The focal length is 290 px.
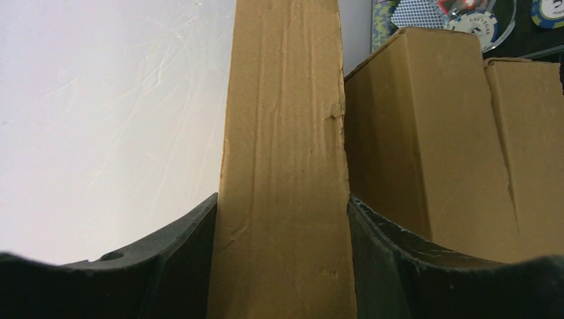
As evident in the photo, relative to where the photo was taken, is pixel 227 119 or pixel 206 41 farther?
pixel 206 41

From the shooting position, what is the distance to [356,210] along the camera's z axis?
112 millimetres

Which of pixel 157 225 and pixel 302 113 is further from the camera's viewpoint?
pixel 157 225

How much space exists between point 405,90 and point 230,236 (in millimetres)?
130

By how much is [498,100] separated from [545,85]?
1.72 inches

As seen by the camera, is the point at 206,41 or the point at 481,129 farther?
the point at 206,41

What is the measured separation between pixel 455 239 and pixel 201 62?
13.07 inches

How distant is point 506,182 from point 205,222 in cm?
17.8

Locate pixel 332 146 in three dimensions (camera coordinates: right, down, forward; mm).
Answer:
(21, -6, 131)

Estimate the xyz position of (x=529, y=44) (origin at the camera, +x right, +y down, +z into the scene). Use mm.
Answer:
(188, -90, 221)

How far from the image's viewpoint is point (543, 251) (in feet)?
0.57

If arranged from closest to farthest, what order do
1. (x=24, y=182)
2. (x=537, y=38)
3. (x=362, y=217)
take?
1. (x=362, y=217)
2. (x=537, y=38)
3. (x=24, y=182)

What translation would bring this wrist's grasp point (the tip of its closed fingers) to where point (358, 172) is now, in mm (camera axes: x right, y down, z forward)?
(56, -9, 69)

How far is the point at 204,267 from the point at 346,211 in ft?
0.20

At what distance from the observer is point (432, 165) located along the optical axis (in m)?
0.16

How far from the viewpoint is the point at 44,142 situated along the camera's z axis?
30.6 centimetres

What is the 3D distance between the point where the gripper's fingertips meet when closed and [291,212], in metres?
0.03

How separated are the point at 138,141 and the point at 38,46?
142mm

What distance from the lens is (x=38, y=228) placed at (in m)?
0.30

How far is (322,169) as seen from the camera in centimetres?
12.7

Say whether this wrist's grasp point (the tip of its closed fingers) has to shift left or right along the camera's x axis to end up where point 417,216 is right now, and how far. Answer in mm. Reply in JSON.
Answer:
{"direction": "right", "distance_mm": 76}

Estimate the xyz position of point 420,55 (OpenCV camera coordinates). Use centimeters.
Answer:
(8.0, -6.3, 17.0)

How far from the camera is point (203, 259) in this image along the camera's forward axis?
0.321 feet

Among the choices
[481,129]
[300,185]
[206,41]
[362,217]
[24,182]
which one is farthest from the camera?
[206,41]

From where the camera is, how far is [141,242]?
3.34 inches

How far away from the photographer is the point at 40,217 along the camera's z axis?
0.30 meters

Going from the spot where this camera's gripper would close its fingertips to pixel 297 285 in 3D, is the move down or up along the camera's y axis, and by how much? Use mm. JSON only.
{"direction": "down", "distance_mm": 30}
